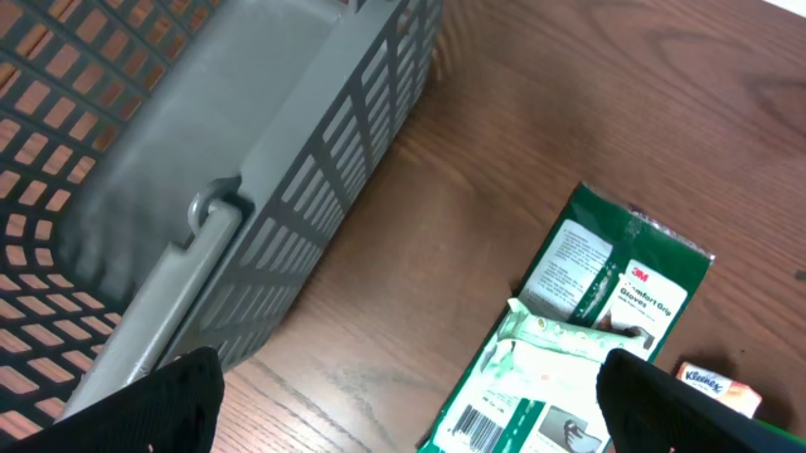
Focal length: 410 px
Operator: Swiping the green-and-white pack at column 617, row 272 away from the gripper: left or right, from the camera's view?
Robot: right
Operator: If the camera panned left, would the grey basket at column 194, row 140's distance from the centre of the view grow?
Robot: no
